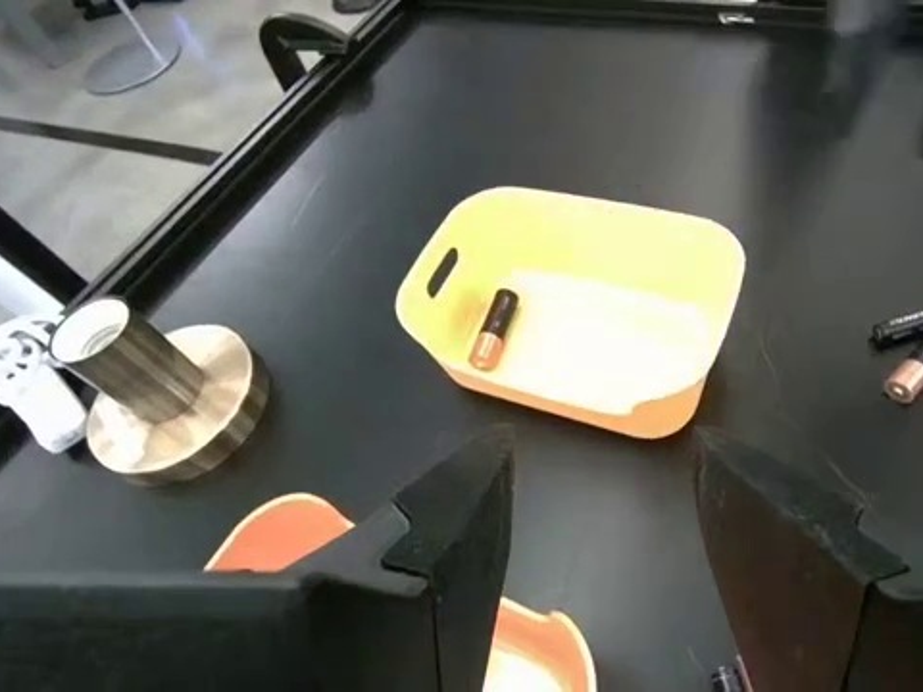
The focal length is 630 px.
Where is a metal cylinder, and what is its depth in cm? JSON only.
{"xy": [149, 387], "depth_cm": 33.7}
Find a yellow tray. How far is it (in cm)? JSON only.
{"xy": [581, 327], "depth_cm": 36.3}
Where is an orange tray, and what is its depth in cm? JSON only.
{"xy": [283, 529], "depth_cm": 26.6}
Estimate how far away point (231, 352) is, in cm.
37.9
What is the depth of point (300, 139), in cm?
54.1
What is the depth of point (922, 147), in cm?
41.0
